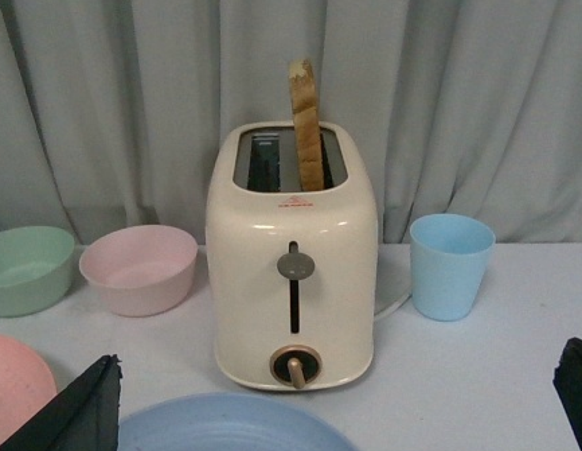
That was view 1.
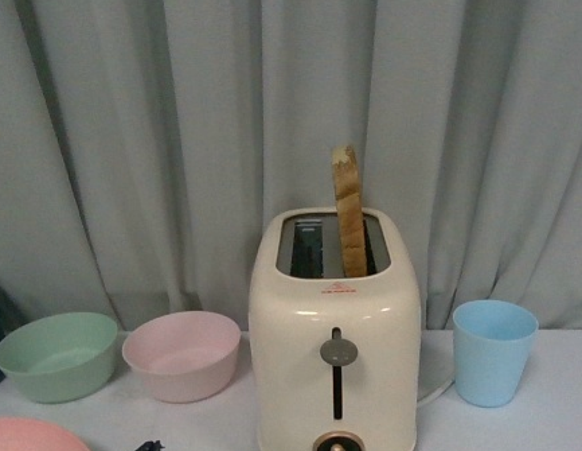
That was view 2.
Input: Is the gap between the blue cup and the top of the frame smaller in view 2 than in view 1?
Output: No.
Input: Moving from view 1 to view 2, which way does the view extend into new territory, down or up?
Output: Up.
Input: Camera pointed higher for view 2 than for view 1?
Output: Yes.
